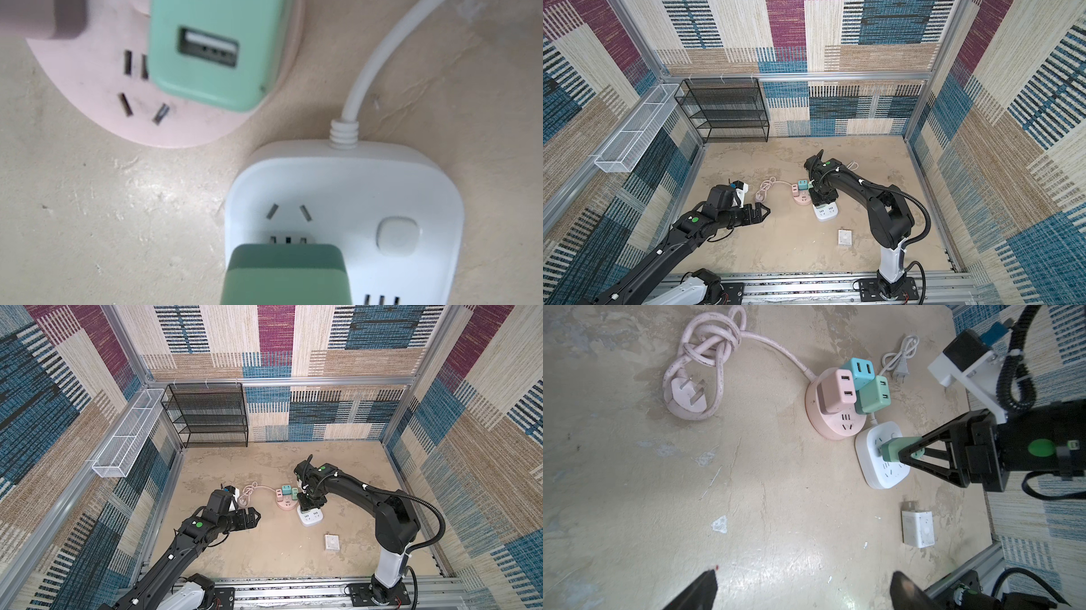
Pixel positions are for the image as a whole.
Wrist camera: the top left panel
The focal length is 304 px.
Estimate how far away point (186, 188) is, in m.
0.157
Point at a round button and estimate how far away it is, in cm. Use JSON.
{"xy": [397, 237], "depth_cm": 12.0}
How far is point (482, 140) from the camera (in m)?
0.135
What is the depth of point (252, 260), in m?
0.104
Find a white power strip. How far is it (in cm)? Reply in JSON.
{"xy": [352, 179], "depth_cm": 11.6}
